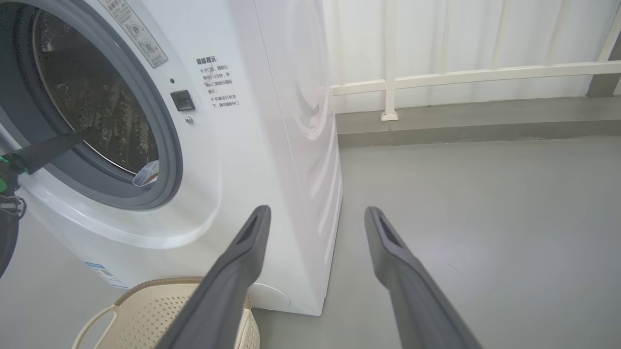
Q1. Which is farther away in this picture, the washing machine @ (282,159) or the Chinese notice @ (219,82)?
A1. The washing machine

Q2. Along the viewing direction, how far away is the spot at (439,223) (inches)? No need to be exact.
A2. About 26 inches

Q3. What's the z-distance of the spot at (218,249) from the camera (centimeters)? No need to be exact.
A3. About 40 centimeters

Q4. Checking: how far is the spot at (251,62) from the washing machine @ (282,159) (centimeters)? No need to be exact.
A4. About 11 centimeters

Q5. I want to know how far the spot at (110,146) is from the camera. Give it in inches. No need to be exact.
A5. About 20 inches

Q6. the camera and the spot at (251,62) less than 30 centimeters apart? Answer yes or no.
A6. Yes

